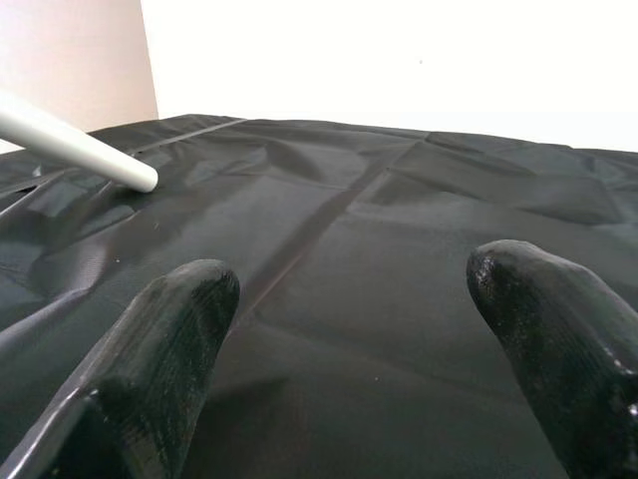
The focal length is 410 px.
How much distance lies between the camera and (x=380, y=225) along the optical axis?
0.218 metres

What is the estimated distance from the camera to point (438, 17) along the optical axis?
1.556ft

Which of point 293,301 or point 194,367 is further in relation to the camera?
point 293,301

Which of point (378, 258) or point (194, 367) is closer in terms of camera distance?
point (194, 367)

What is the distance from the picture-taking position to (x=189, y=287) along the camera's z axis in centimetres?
7.8

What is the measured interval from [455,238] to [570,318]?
14.7cm

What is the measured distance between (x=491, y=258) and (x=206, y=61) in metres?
0.638

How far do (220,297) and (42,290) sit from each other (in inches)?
4.22

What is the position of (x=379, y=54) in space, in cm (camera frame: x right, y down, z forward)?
(7.7, -23.2, 51.7)

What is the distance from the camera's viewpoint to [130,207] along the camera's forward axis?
0.224 metres

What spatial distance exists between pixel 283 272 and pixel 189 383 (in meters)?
0.103

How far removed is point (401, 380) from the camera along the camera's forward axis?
126 mm

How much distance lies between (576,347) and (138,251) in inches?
6.62

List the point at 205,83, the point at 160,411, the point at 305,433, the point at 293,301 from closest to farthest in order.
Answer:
the point at 160,411
the point at 305,433
the point at 293,301
the point at 205,83

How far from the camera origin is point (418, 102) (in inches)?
20.57

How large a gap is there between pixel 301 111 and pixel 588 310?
0.572m

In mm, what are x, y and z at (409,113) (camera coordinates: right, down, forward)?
(120, -161, 535)

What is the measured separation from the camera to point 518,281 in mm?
80

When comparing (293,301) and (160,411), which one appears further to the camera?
(293,301)

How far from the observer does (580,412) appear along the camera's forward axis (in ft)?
0.211

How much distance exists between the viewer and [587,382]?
0.204 ft

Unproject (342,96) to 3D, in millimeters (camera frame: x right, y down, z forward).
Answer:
(32, -192, 560)

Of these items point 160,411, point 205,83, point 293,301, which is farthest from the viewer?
point 205,83
